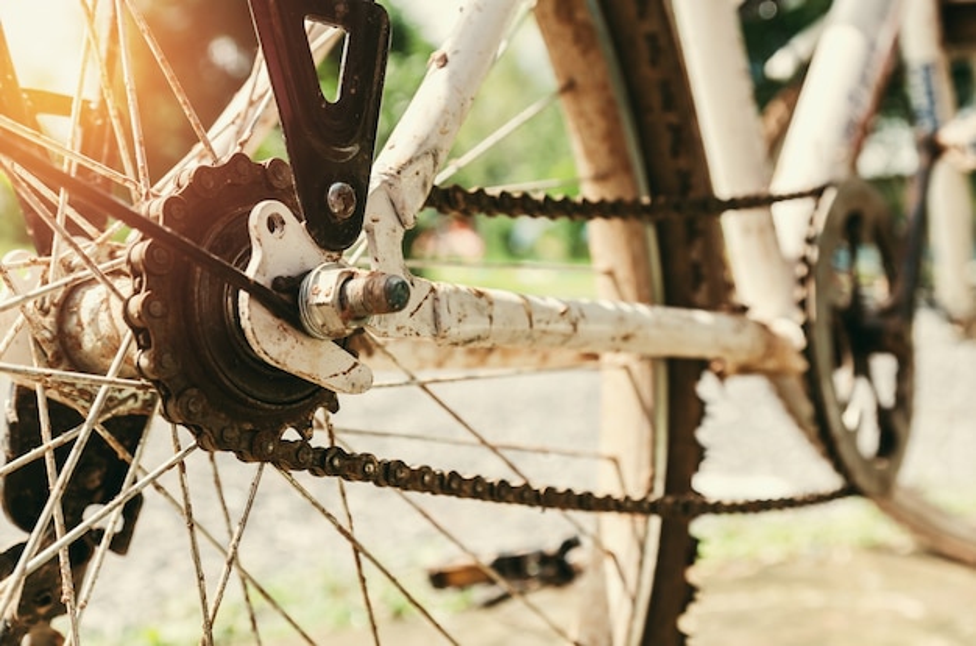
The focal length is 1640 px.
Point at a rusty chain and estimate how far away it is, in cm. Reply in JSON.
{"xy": [382, 470], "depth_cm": 64.1}
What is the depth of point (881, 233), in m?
0.997
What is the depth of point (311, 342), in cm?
58.8
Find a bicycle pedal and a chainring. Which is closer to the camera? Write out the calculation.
Bicycle pedal: pixel (512, 570), depth ≈ 110.7 cm
Chainring: pixel (858, 339), depth ≈ 95.8 cm
Comparison: 95.8 < 110.7
Answer: chainring
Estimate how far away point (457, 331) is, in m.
0.639
